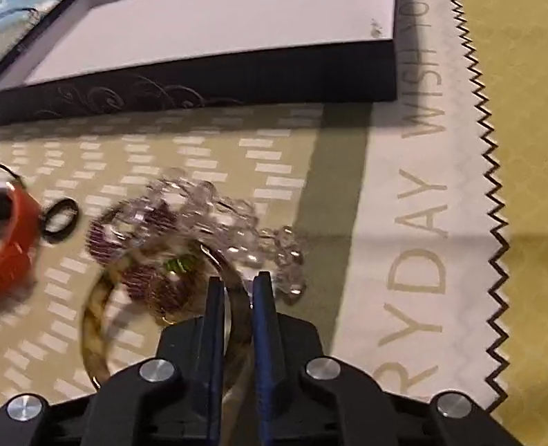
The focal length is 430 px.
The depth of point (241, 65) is 184 millimetres.
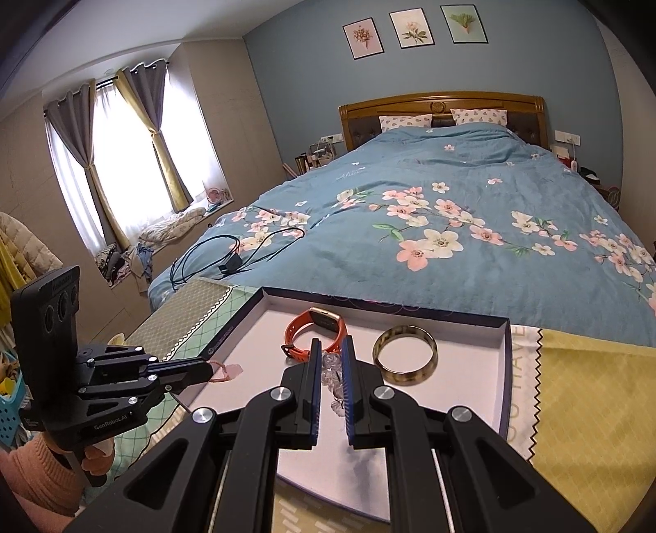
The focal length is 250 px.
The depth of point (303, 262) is 534 millimetres.
